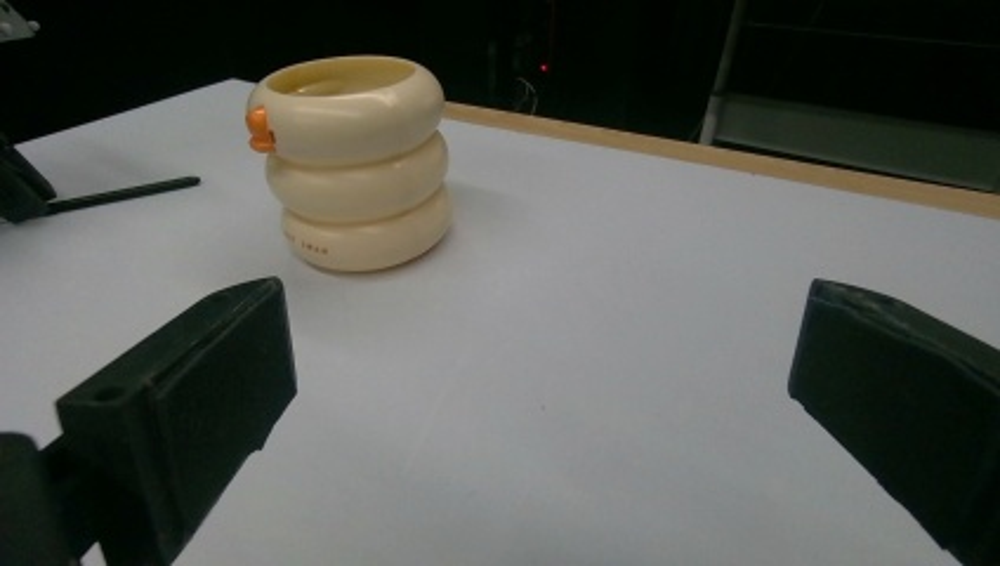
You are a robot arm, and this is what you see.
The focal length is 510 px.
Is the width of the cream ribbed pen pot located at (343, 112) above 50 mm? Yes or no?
yes
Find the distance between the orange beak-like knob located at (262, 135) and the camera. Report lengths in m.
0.243 m
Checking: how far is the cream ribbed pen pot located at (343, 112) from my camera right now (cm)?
23.4 cm
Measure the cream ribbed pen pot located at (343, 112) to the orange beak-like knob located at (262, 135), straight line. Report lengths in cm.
4.3 cm
